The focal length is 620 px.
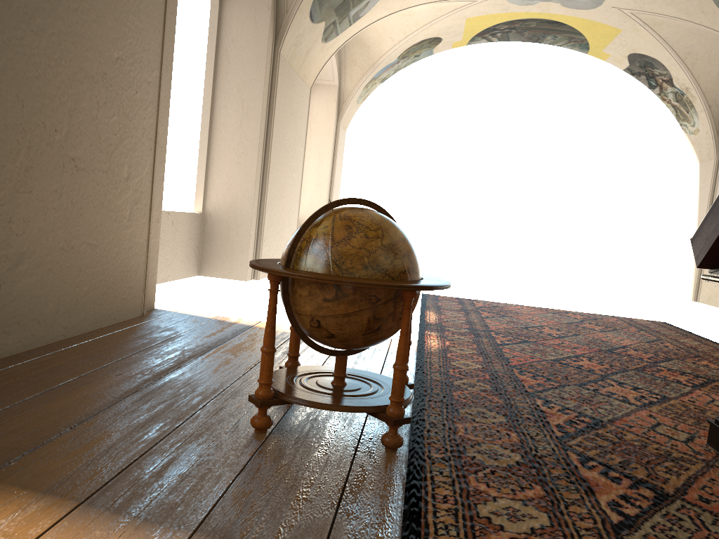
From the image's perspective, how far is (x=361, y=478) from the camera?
3.18 metres

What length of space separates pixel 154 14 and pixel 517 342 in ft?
18.1

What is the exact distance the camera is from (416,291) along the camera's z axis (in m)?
3.52

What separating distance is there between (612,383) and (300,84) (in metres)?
9.68

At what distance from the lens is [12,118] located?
4.46 meters

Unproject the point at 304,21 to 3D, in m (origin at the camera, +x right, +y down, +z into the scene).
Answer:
(-1.03, -4.89, 11.69)

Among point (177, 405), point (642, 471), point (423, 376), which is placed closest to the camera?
point (642, 471)

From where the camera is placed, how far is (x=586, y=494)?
3220 millimetres

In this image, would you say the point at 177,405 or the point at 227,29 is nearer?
the point at 177,405

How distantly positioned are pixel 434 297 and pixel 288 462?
8.73 metres

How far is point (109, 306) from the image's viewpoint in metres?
6.19

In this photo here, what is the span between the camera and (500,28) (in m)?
18.5

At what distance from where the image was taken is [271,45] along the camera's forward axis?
1107 cm

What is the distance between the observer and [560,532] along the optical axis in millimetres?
2763

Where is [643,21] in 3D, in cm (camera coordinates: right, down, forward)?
(727, -667, 1594)

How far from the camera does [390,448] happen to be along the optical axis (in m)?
3.58

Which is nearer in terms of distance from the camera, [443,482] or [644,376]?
[443,482]

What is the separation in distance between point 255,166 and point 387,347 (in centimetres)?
566

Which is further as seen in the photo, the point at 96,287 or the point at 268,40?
the point at 268,40

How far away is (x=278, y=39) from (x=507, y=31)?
1020 centimetres

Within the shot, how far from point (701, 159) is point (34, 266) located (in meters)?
19.5

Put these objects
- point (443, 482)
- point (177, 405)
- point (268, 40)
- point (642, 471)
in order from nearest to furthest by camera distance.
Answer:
point (443, 482), point (642, 471), point (177, 405), point (268, 40)

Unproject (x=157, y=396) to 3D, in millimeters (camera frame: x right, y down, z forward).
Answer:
(-1341, 764, 4135)
